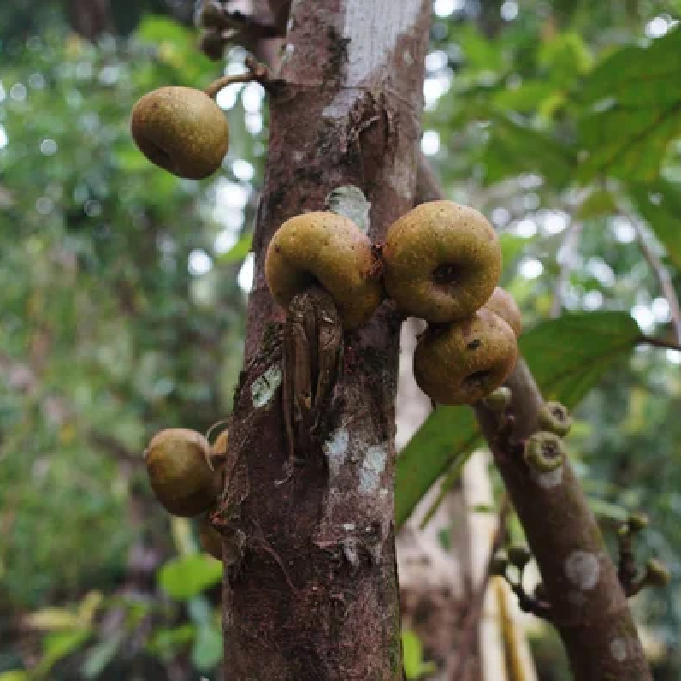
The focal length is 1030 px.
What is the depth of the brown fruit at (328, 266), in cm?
30.3
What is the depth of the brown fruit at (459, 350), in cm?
33.3
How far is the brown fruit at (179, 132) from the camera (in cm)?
34.7
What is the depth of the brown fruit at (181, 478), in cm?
37.0
